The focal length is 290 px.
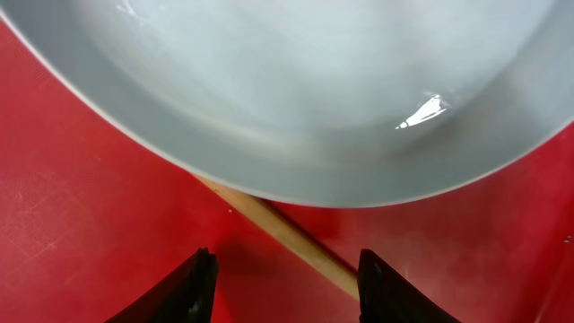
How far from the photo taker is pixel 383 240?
4.44 inches

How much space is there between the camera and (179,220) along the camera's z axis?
0.326 feet

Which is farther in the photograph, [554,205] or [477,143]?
[554,205]

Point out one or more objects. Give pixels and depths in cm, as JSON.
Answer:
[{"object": "thin wooden chopstick", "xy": [286, 235], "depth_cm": 10.5}, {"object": "plate", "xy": [296, 90], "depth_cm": 9.0}]

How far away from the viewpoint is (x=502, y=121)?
9.4 cm

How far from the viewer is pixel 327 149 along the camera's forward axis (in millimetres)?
98

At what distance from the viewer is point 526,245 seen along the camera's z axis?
123 mm

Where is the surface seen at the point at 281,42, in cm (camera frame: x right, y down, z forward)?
(-0.2, -3.6, 8.7)

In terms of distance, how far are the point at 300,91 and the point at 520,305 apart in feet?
0.459

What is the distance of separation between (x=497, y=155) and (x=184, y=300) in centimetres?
9.9

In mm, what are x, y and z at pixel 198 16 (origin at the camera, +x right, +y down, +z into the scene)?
(-25, -41, 82)

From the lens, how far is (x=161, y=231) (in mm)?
100

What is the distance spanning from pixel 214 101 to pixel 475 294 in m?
0.134

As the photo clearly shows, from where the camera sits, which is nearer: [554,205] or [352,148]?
[352,148]

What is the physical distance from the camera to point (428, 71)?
0.094 metres

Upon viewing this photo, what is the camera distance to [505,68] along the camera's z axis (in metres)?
0.096

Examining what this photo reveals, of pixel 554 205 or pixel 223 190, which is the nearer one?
pixel 223 190

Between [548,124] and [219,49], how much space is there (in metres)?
0.104
